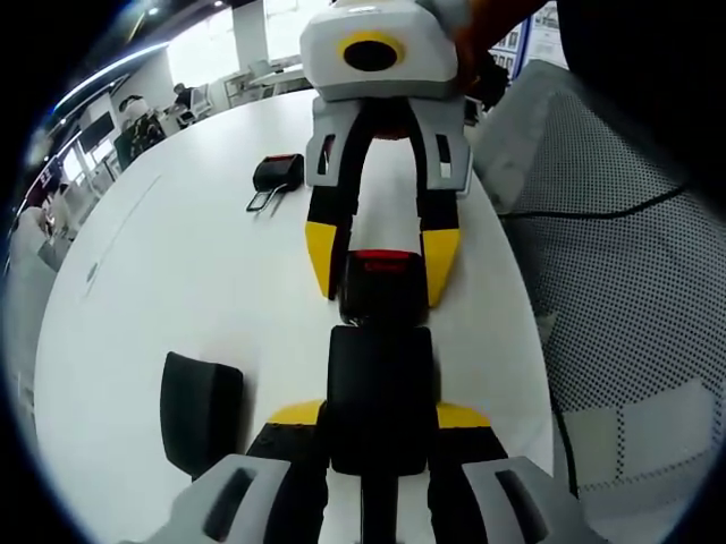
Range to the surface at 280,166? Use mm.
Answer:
206
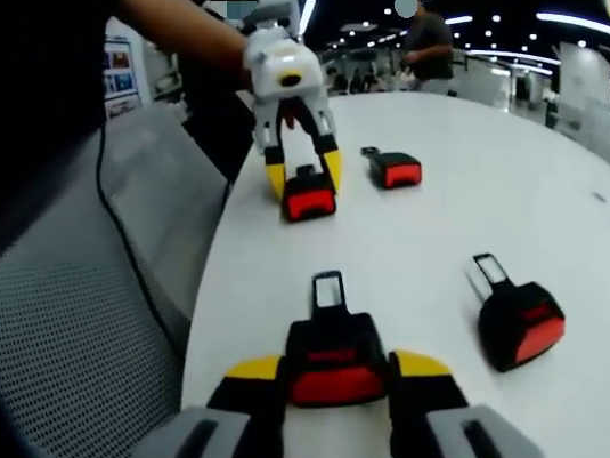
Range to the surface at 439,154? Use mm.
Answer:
343
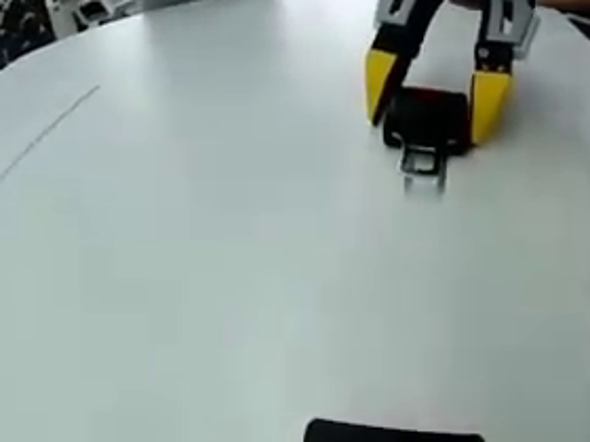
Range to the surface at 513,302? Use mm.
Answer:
165
